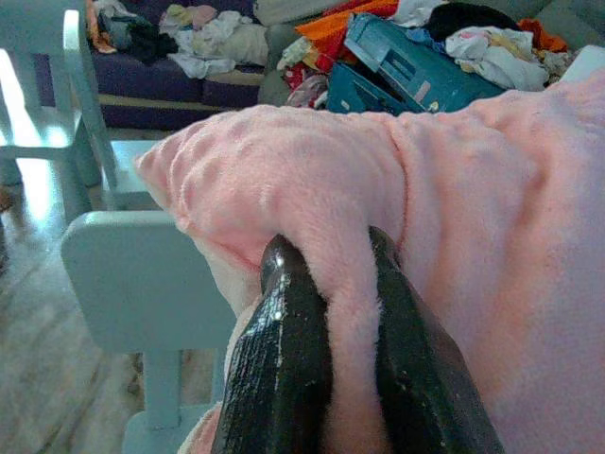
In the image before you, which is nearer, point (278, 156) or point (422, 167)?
point (278, 156)

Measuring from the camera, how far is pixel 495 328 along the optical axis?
8.9 cm

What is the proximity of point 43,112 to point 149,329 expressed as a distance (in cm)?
107.1

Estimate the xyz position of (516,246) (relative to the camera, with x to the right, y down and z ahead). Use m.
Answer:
(0.058, 0.005, 0.103)

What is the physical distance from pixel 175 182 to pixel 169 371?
1.364 ft

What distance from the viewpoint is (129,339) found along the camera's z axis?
16.72 inches

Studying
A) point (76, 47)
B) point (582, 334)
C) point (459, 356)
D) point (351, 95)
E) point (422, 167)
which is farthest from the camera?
point (351, 95)

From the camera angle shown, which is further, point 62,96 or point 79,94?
point 62,96

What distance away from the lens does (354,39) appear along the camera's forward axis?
1.051 m

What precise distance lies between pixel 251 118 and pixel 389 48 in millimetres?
924

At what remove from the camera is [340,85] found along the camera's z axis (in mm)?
1084

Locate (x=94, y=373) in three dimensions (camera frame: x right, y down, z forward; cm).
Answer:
(-48.0, 33.3, 87.7)

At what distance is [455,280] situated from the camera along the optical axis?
97mm

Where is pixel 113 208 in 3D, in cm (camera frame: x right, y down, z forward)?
(-47.7, -4.9, 96.3)

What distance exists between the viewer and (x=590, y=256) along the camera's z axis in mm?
93

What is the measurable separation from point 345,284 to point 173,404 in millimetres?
538

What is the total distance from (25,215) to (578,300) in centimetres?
142.5

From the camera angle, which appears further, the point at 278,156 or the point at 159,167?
the point at 159,167

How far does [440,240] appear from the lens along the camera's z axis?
0.346 feet

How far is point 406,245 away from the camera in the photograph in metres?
0.102

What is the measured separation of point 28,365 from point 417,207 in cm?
104.4

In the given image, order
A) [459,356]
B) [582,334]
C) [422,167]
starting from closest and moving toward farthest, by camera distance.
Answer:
[459,356] → [582,334] → [422,167]

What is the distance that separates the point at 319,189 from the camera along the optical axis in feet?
0.260
